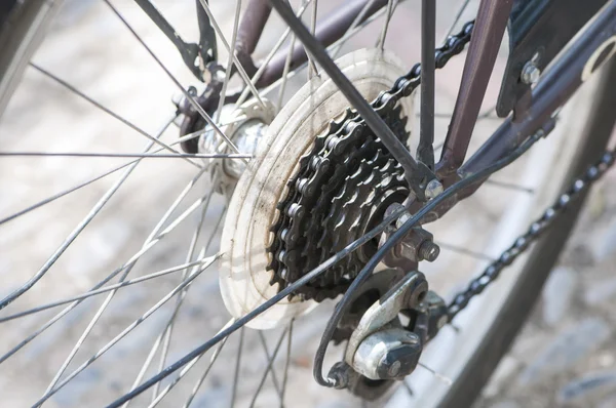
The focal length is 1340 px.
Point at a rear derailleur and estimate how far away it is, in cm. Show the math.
Location: (390, 322)
Edges: (355, 394), (429, 234)
Apparent span = √((429 − 355)² + (394 − 234)²) = 176 px
True span ≈ 9.2 cm
Depth = focal length × true span / apparent span = 1340 × 9.2 / 176 = 70.0 cm
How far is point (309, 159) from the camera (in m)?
0.671
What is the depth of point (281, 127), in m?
0.657
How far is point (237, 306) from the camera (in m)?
0.701
